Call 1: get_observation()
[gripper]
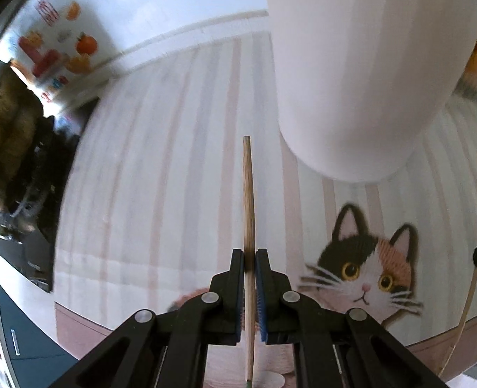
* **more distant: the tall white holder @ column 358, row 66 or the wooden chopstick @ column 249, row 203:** the wooden chopstick
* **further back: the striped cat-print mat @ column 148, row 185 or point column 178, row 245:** the striped cat-print mat @ column 148, row 185
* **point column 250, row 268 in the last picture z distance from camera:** 4.5 inches
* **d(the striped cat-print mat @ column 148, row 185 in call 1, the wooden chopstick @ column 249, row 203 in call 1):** 6.4 inches
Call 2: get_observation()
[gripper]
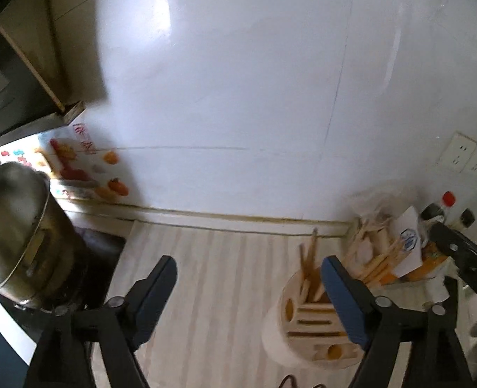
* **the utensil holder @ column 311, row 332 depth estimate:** 7.4 inches
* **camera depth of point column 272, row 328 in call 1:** 2.4 inches
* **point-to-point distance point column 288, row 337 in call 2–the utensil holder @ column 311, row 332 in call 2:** 1.1 inches
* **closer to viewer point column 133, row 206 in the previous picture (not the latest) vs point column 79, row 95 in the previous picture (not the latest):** point column 133, row 206 in the previous picture (not the latest)
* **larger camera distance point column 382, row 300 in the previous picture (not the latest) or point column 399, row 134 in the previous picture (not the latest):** point column 382, row 300 in the previous picture (not the latest)
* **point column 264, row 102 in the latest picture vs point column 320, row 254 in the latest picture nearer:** point column 264, row 102 in the latest picture
